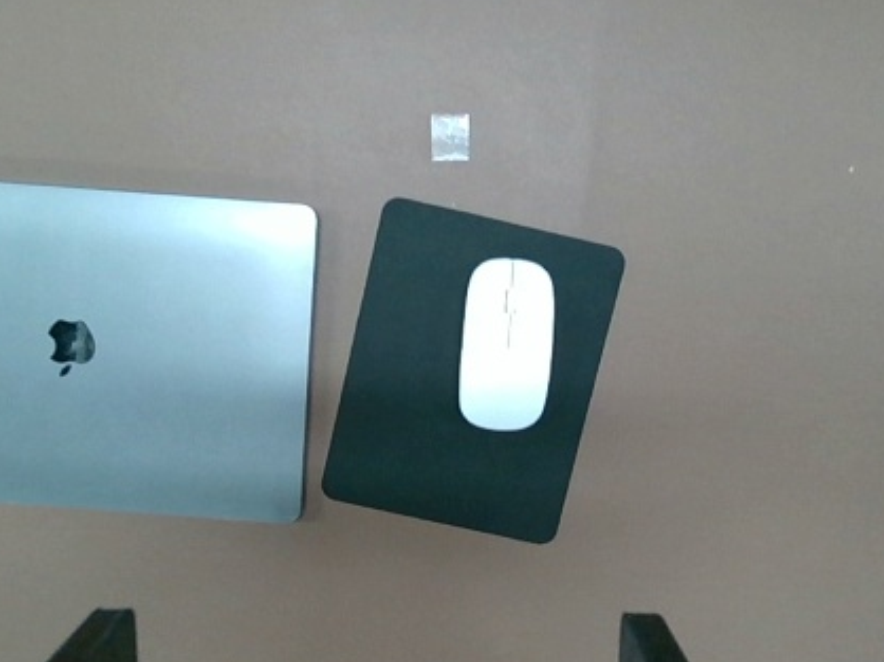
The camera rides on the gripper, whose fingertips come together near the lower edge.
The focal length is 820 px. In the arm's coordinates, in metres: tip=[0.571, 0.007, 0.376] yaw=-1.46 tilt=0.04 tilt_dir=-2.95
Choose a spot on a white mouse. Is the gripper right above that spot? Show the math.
White mouse: pixel (512, 307)
Where the gripper would land: (414, 341)
Error right in the image ≈ 0.065 m
Error up in the image ≈ 0.021 m
Image right, in the arm's axes = (cos(yaw), sin(yaw)) = (cos(-1.46), sin(-1.46)) = (0.111, -0.994)
Image up, in the arm's axes = (-sin(yaw), cos(yaw)) = (0.994, 0.111)
Move = error right × image right + error up × image up = 0.065 × (0.111, -0.994) + 0.021 × (0.994, 0.111) = (0.028, -0.062) m
New position = tip + move = (0.571, 0.007) + (0.028, -0.062) = (0.599, -0.055) m
Length of the move = √(0.028² + (-0.062)²) = 0.068 m
Lined up (within 0.02 m)? 0.068 ≥ 0.02, so no
